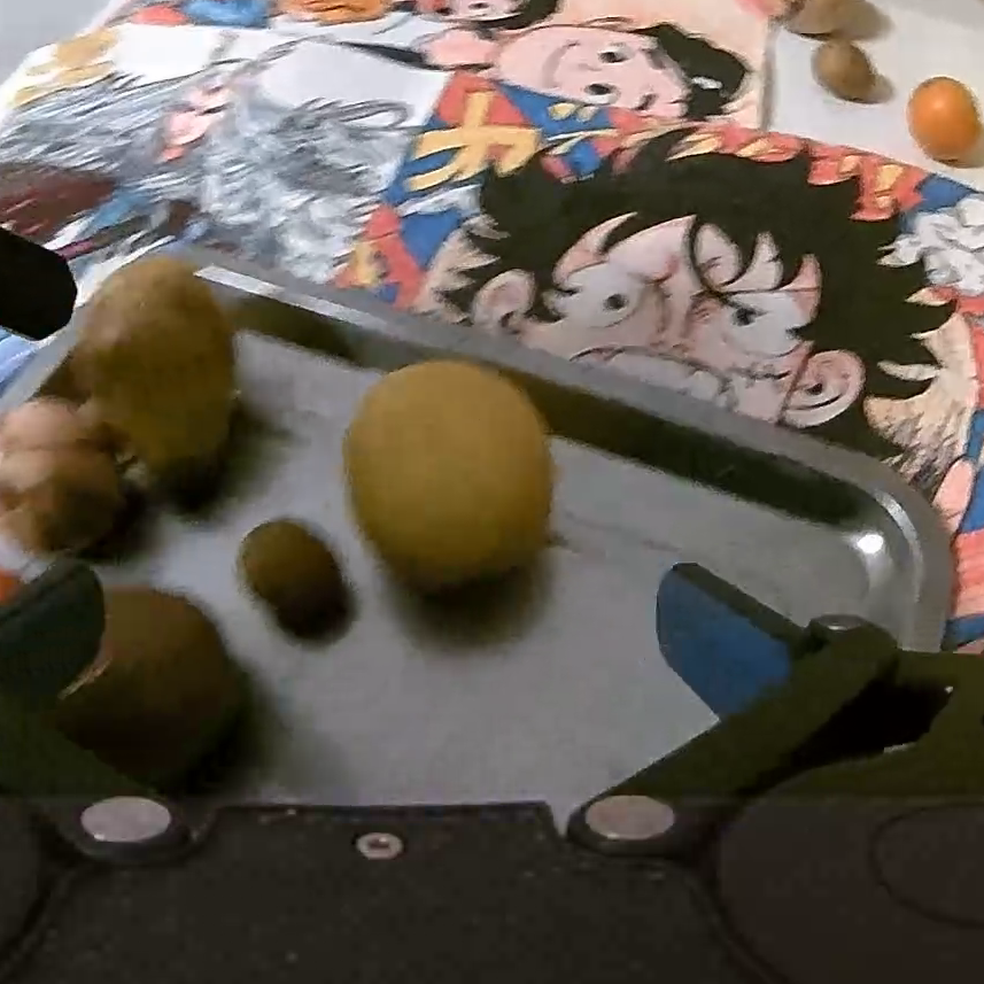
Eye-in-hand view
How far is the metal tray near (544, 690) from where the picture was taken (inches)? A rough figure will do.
8 in
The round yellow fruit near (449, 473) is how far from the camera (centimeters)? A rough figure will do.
21 cm
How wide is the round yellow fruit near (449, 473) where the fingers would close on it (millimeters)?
53 mm
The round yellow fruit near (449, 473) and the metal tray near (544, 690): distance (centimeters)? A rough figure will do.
7 cm
